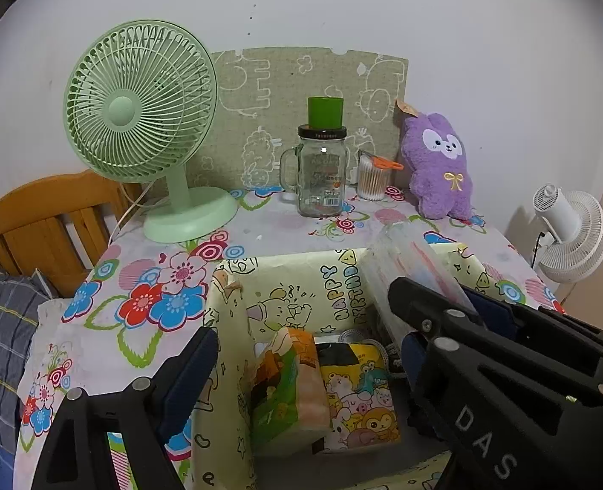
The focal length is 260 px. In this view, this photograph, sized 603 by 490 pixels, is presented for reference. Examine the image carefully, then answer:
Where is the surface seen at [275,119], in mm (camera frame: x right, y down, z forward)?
(-50, -237, 453)

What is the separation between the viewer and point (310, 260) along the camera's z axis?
0.566 feet

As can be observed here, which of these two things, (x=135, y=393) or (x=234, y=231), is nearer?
(x=135, y=393)

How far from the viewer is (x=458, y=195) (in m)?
0.396

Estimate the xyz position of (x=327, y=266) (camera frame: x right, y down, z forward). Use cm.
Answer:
(1.7, 1.4, 17.5)

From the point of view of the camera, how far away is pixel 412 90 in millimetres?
426

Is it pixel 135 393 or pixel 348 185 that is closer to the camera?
pixel 135 393

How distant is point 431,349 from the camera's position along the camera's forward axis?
0.061m

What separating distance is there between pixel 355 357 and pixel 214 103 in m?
0.295

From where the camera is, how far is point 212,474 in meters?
0.070

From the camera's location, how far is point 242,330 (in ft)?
0.581

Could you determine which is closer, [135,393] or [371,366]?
[135,393]

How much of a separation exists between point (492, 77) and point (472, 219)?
1.189ft

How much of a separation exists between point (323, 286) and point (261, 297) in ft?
0.143

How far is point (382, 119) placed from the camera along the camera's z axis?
1.518 feet

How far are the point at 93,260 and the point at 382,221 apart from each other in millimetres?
713

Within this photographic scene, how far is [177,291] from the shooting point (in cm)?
28.2

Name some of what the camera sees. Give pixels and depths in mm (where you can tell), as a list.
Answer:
- green fan (139, 107): 218 mm
- bag (412, 269): 126 mm
- white fan (570, 235)
- wooden headboard (41, 217)
- cotton-swab pot (371, 179): 449 mm
- yellow cartoon-print box (288, 260): 171 mm
